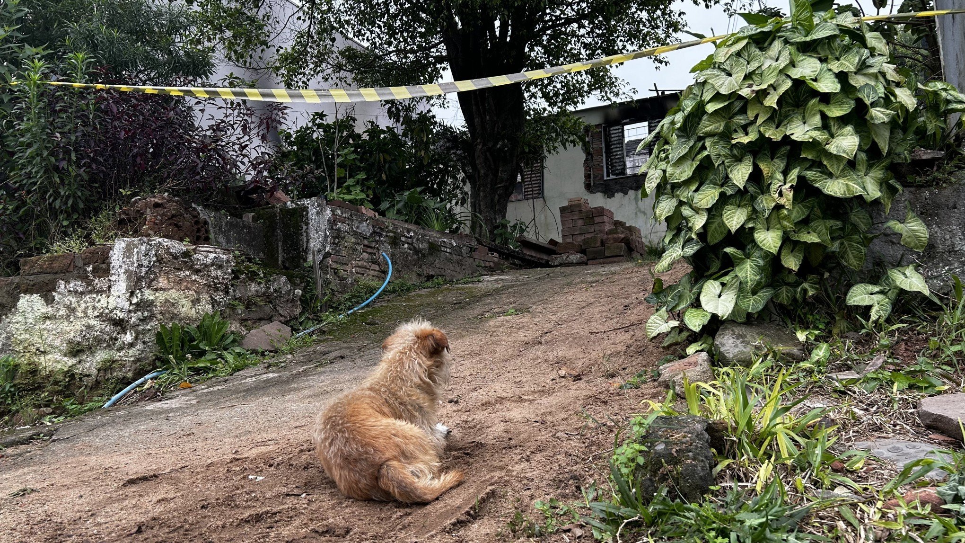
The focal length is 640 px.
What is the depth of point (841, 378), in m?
3.361
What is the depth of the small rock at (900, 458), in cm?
264.7
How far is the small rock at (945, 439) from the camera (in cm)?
272.9
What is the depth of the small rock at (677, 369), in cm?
362.9
